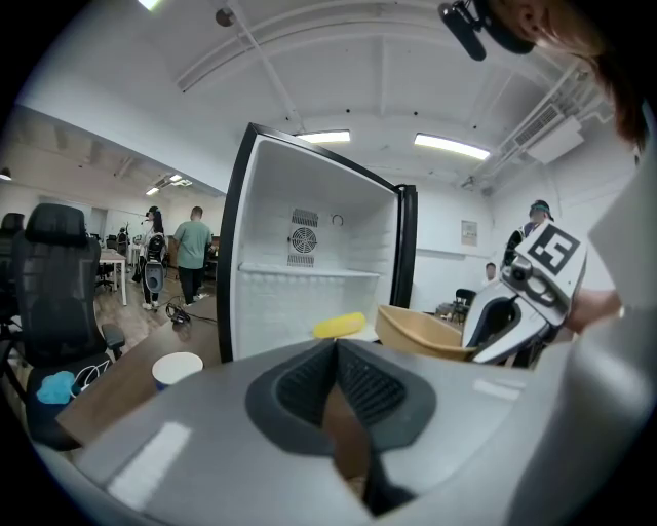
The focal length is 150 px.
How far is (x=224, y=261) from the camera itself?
0.215m

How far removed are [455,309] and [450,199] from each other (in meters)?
2.471

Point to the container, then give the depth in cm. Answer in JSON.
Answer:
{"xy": [420, 331], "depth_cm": 25.0}

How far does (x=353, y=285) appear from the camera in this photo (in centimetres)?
54.4

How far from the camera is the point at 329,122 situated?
2.204 m

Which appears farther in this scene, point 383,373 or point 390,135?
point 390,135

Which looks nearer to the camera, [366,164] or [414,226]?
[414,226]

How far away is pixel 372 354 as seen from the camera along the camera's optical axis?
0.084 meters

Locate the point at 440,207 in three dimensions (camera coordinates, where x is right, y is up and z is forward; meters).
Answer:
(2.508, 1.270, 3.006)

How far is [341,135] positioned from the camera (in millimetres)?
1971

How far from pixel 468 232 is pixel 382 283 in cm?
396.1

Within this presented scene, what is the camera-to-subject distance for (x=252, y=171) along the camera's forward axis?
0.748 ft

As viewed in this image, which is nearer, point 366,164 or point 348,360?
point 348,360

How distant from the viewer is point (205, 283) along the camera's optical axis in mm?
3361

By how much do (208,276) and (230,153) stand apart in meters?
3.114

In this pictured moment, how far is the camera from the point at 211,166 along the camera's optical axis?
230.7 centimetres

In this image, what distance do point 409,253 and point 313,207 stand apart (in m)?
0.339

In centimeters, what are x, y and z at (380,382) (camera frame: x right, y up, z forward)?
(2.3, -5.7, 6.1)
